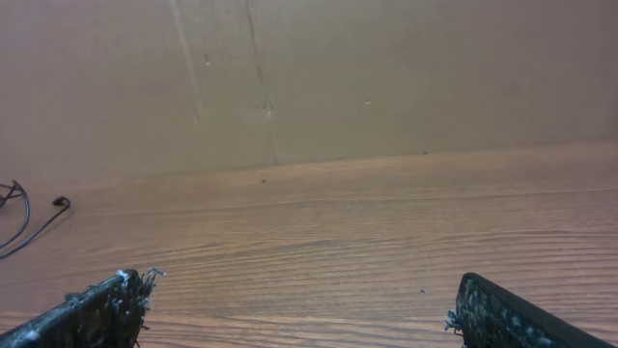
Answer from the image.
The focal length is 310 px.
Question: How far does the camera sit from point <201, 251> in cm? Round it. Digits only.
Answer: 43

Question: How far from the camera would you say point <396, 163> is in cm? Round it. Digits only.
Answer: 58

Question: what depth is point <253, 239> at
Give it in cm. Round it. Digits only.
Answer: 44

